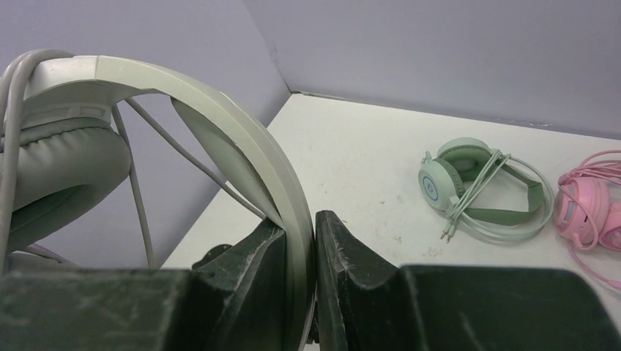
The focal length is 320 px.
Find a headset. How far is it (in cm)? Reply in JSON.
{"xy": [469, 162], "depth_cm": 61.2}
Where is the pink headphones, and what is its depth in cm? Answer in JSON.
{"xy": [587, 217], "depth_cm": 46.6}
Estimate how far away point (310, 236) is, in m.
0.12
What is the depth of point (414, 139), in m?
0.78
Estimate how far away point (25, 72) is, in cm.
10.9
